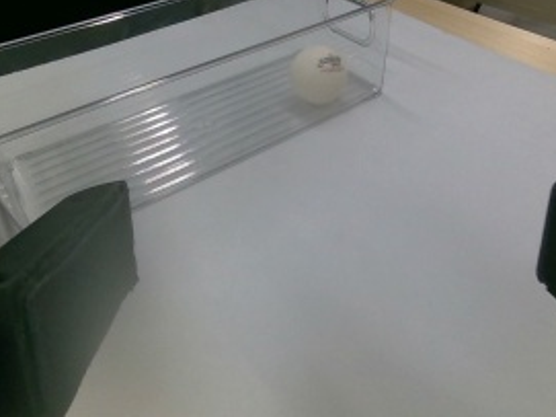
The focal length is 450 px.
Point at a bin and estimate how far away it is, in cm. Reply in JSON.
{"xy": [169, 38], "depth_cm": 31.0}
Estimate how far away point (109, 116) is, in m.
0.21
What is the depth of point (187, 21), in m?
0.31
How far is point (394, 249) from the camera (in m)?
0.23
